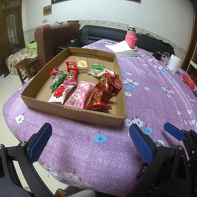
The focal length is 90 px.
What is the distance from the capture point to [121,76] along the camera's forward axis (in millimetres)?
234

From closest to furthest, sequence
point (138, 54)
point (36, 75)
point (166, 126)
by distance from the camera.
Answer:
point (166, 126), point (36, 75), point (138, 54)

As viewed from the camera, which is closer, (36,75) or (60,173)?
(60,173)

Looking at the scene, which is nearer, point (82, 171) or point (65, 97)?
point (82, 171)

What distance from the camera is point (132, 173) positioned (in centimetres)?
10.6

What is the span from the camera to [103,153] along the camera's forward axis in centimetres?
12.8

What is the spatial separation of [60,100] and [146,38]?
5.683 ft

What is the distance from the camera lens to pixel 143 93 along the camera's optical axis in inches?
10.30

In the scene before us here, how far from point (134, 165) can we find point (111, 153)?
4.8 cm

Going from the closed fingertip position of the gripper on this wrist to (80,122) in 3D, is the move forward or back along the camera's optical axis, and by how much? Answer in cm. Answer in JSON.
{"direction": "forward", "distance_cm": 3.7}

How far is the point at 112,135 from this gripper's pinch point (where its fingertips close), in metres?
0.056

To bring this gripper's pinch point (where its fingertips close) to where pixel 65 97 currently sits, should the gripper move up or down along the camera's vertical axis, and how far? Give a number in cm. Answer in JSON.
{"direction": "up", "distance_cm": 3.8}

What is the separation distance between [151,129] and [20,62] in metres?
1.683

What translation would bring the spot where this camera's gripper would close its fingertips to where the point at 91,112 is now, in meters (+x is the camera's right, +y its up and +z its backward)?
(0.001, 0.015, -0.011)

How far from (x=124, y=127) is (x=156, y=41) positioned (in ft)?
5.778

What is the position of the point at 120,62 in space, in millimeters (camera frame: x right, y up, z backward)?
(98, 161, -391)

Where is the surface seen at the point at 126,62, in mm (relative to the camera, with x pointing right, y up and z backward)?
(131, 166, -400)

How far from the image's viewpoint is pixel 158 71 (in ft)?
1.302

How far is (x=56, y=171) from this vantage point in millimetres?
103

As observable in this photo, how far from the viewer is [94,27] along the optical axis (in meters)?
1.336

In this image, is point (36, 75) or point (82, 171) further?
point (36, 75)

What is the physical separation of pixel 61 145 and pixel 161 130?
21.4cm

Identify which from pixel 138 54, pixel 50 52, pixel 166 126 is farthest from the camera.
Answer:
pixel 50 52

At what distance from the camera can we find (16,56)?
1357 millimetres

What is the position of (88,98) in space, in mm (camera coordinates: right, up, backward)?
(-22, 1, -206)

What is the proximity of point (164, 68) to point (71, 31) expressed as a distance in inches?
63.30

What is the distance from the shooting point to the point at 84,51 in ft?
1.145
